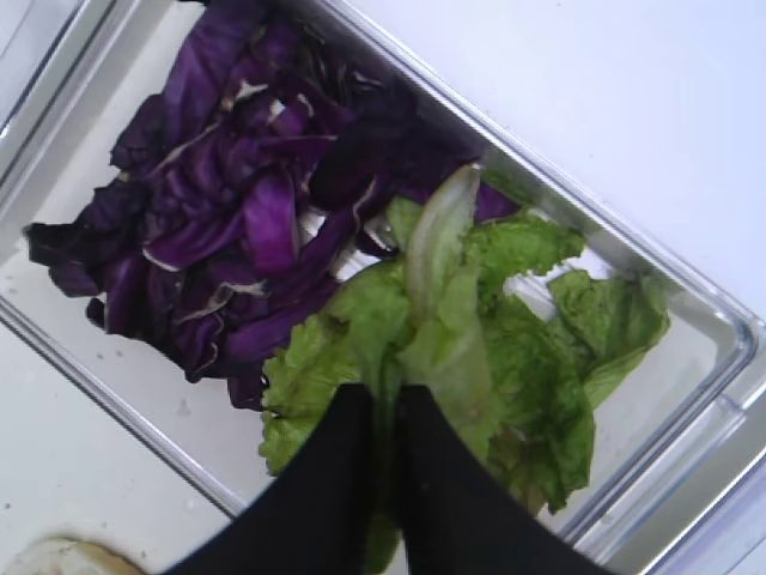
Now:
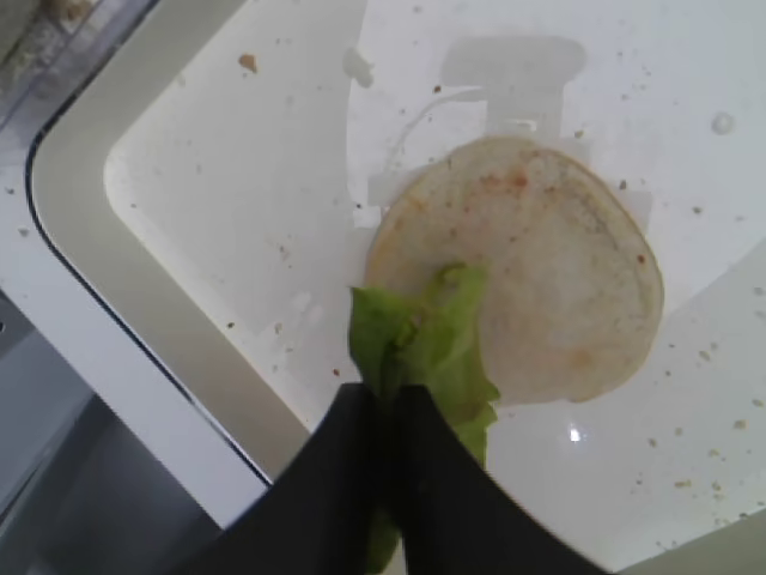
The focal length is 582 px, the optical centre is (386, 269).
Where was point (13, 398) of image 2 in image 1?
out of view
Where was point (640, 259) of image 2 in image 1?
out of view
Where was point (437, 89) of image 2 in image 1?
[5, 506]
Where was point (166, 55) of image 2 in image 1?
out of view
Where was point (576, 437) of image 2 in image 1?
out of view
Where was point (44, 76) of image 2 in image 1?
out of view
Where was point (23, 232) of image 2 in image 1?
out of view
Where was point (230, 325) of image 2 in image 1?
out of view
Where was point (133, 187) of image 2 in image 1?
out of view
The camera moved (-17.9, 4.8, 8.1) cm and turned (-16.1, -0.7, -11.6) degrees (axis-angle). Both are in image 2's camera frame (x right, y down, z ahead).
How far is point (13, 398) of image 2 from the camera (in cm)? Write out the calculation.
In image 1: out of view, so can't triangulate
Depth by eye ≈ 39.8 cm
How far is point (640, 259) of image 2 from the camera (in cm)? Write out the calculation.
In image 1: out of view, so can't triangulate
Depth by eye ≈ 16.6 cm
